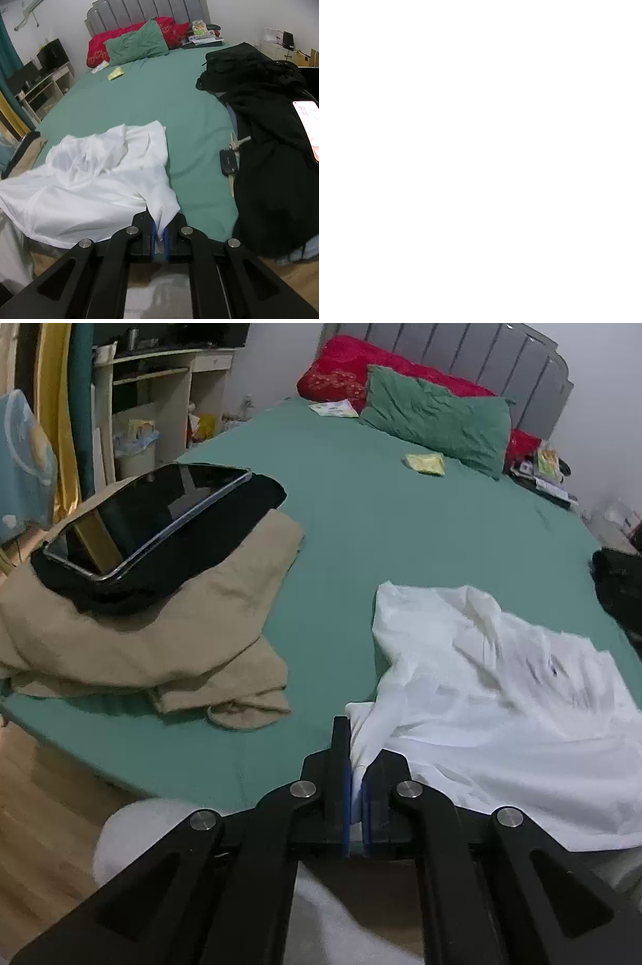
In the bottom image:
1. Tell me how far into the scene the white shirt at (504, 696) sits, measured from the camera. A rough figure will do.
30cm or so.
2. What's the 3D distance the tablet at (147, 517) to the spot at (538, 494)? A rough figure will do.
Roughly 147cm in a straight line.
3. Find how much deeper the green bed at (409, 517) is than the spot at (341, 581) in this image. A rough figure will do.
It's 16cm deeper.
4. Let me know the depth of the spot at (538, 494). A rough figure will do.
I'd estimate 108cm.
